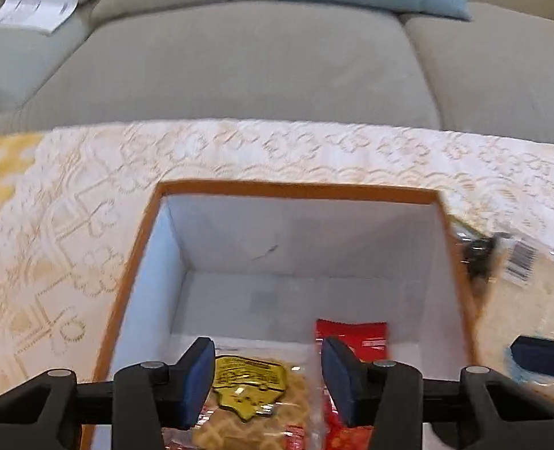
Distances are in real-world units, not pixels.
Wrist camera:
[request] Measure how far point x=1, y=39 and point x=369, y=350 are from each other.
[reply] 93.4 centimeters
[request] Please report the distance between the lens and point x=346, y=76.
[reply] 64.6 centimeters
[request] From where this photo was taken, how far away is point x=59, y=72?
[reply] 72.6 centimeters
[request] From the camera's point of view, is point x=369, y=350 more than 80 centimeters away?
[reply] no
[request] Order point x=300, y=49 and point x=433, y=308 by distance to the camera: which is closest?
[reply] point x=433, y=308
[request] What's the distance from my viewpoint to point x=1, y=39?
[reply] 72.5 centimeters
